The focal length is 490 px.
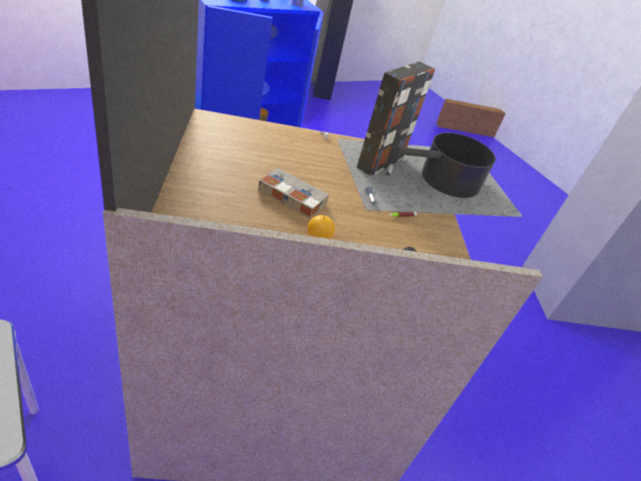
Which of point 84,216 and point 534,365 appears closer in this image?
point 534,365

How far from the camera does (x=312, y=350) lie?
113.2cm

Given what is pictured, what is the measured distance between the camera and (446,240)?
4.343 ft

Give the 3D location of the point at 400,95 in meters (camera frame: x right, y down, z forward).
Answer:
(0.219, -0.397, 1.336)

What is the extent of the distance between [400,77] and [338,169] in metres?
0.326

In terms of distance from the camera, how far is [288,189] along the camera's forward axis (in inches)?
50.97

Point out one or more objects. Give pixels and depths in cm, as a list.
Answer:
- box (293, 192): 128.9 cm
- pot (453, 171): 144.9 cm

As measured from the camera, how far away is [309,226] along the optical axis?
118.6cm

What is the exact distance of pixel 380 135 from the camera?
1.405 meters

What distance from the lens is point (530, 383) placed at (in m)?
2.173

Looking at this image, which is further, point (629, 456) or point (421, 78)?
point (629, 456)

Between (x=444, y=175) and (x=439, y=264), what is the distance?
588 mm

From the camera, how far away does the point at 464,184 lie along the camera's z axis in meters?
1.469

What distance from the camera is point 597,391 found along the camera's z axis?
7.272 ft

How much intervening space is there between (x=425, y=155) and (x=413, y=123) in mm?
157

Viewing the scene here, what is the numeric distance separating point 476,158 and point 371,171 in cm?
37.3

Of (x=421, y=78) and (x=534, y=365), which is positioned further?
(x=534, y=365)

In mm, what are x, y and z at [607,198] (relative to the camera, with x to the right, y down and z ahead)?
(1300, -190, 2203)
